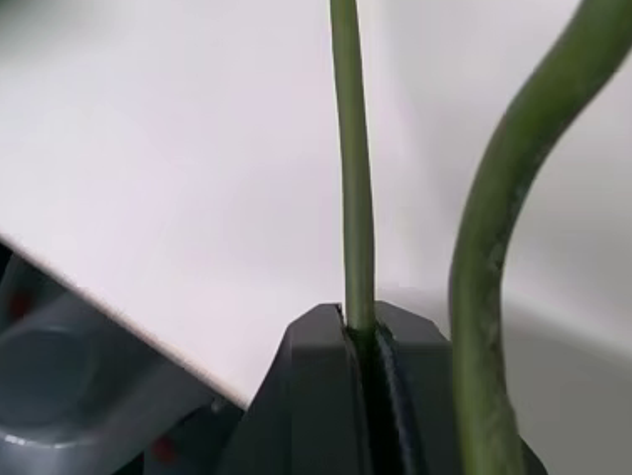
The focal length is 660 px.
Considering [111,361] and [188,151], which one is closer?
[188,151]

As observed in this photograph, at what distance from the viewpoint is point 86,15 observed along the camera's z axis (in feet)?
0.517

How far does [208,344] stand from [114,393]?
179 millimetres

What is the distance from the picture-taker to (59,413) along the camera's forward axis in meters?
0.285

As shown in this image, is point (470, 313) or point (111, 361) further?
point (111, 361)

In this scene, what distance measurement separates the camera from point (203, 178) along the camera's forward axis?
0.143 metres

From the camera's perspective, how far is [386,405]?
7.0 cm

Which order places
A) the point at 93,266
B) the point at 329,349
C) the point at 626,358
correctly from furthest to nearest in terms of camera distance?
the point at 93,266, the point at 626,358, the point at 329,349

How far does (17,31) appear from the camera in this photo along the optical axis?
0.539 feet

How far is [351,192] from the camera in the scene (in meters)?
0.090

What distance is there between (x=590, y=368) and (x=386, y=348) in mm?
53

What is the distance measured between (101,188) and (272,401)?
0.099 m

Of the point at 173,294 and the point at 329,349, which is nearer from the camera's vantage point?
the point at 329,349

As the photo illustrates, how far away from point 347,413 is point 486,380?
0.051 ft

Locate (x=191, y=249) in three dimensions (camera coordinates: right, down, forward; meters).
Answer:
(-0.027, 0.003, 0.144)

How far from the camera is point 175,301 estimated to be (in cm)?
14.6

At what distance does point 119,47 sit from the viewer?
153 mm

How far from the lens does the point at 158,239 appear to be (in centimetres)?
14.7

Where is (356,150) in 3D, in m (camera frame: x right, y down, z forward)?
(0.006, -0.012, 0.091)

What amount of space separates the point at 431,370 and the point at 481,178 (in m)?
0.024

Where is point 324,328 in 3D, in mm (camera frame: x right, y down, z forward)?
(1, 11, 81)

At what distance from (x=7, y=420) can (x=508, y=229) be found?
0.281 metres

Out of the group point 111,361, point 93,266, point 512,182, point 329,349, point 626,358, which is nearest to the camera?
point 512,182
